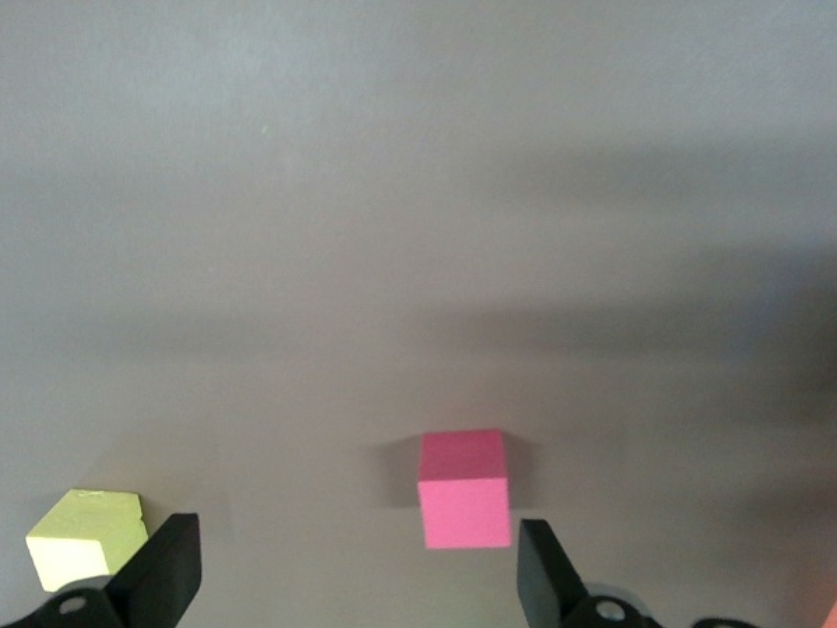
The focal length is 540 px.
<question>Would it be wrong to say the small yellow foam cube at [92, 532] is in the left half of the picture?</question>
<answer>no</answer>
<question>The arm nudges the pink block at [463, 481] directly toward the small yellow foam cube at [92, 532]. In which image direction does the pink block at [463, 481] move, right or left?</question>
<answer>left</answer>
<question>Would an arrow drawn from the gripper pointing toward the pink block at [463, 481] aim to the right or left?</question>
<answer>right</answer>
